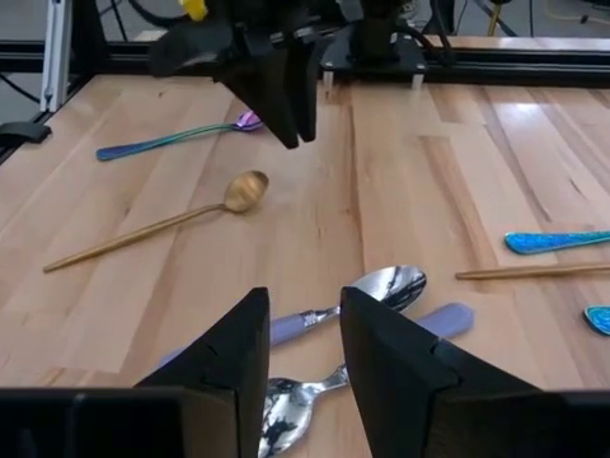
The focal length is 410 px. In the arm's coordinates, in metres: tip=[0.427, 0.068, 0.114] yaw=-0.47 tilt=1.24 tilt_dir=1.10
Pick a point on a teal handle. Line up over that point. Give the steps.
Teal handle: pixel (524, 242)
Where the gripper would land: below the image
Gap right in the image ≈ 0.173 m
Gap up in the image ≈ 0.150 m
Image right, in the arm's axes = (cos(yaw), sin(yaw)) = (cos(-0.47), sin(-0.47)) = (0.892, -0.453)
Image up, in the arm's axes = (-sin(yaw), cos(yaw)) = (0.453, 0.892)
Move = gap right * image right + gap up * image up = 0.173 * (0.892, -0.453) + 0.150 * (0.453, 0.892) = (0.222, 0.055) m
Target = tip + move = (0.427, 0.068) + (0.222, 0.055) = (0.649, 0.123) m
Distance to move = sqrt(0.222^2 + 0.055^2) = 0.229 m
Lined up to begin with (within 0.02 m)? 0.229 >= 0.02, so no
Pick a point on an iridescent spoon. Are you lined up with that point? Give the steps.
Iridescent spoon: pixel (247, 125)
Where the gripper would land: below the image
Gap right in the image ≈ -0.036 m
Gap up in the image ≈ 0.326 m
Image right, in the arm's axes = (cos(yaw), sin(yaw)) = (cos(-0.47), sin(-0.47)) = (0.892, -0.453)
Image up, in the arm's axes = (-sin(yaw), cos(yaw)) = (0.453, 0.892)
Move = gap right * image right + gap up * image up = -0.036 * (0.892, -0.453) + 0.326 * (0.453, 0.892) = (0.116, 0.307) m
Target = tip + move = (0.427, 0.068) + (0.116, 0.307) = (0.543, 0.375) m
Distance to move = sqrt(0.116^2 + 0.307^2) = 0.328 m
Lined up (within 0.02 m)? 0.328 >= 0.02, so no
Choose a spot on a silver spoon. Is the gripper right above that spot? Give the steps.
Silver spoon: pixel (292, 395)
Where the gripper would land: below the image
Gap right in the image ≈ 0.000 m
Gap up in the image ≈ 0.036 m
Image right, in the arm's axes = (cos(yaw), sin(yaw)) = (cos(-0.47), sin(-0.47)) = (0.892, -0.453)
Image up, in the arm's axes = (-sin(yaw), cos(yaw)) = (0.453, 0.892)
Move = gap right * image right + gap up * image up = 0.000 * (0.892, -0.453) + 0.036 * (0.453, 0.892) = (0.016, 0.032) m
Target = tip + move = (0.427, 0.068) + (0.016, 0.032) = (0.443, 0.100) m
Distance to move = sqrt(0.016^2 + 0.032^2) = 0.036 m
Lined up (within 0.02 m)? 0.036 >= 0.02, so no
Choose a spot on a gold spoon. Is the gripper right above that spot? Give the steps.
Gold spoon: pixel (247, 186)
Where the gripper would land: below the image
Gap right in the image ≈ -0.030 m
Gap up in the image ≈ 0.203 m
Image right, in the arm's axes = (cos(yaw), sin(yaw)) = (cos(-0.47), sin(-0.47)) = (0.892, -0.453)
Image up, in the arm's axes = (-sin(yaw), cos(yaw)) = (0.453, 0.892)
Move = gap right * image right + gap up * image up = -0.030 * (0.892, -0.453) + 0.203 * (0.453, 0.892) = (0.065, 0.195) m
Target = tip + move = (0.427, 0.068) + (0.065, 0.195) = (0.492, 0.263) m
Distance to move = sqrt(0.065^2 + 0.195^2) = 0.206 m
Lined up (within 0.02 m)? 0.206 >= 0.02, so no
